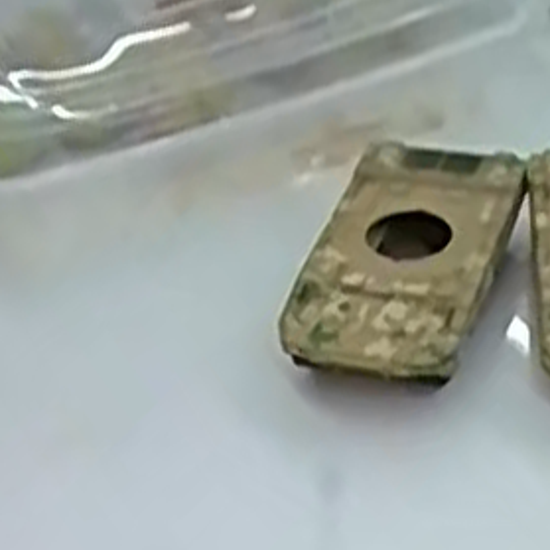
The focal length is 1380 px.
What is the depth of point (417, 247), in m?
0.39
